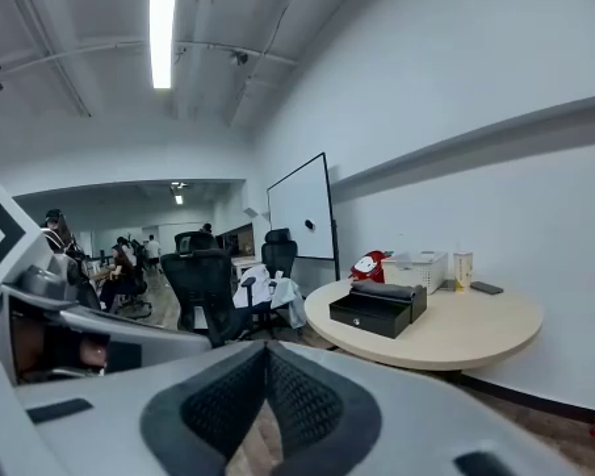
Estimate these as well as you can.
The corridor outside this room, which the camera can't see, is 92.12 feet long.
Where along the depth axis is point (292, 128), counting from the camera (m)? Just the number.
2.19
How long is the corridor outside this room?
92.12 feet
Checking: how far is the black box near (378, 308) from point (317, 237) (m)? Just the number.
1.16
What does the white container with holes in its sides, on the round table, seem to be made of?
It seems to be made of plastic.
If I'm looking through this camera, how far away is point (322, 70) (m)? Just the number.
1.60
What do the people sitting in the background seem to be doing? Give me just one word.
Working
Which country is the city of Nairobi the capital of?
Kenya
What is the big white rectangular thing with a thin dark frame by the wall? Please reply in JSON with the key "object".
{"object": "whiteboard"}
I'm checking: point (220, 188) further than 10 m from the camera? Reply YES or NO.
NO
